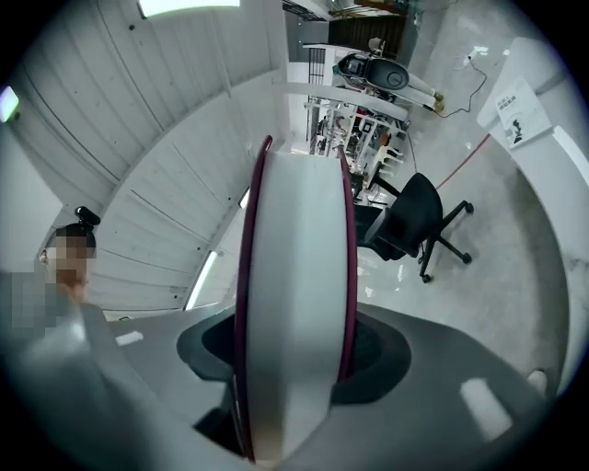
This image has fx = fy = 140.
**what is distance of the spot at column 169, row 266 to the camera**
70.6in.

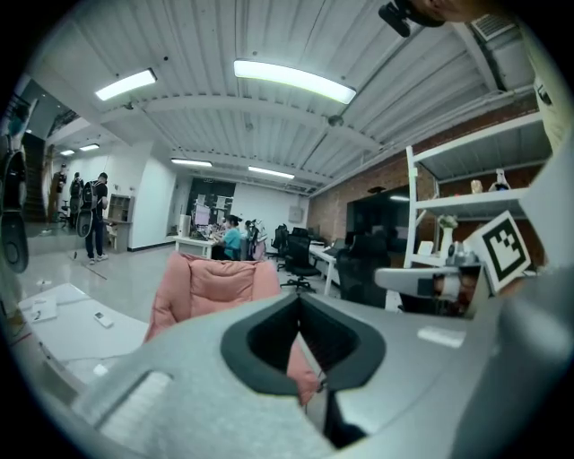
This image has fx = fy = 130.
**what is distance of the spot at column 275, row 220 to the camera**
192.9in.

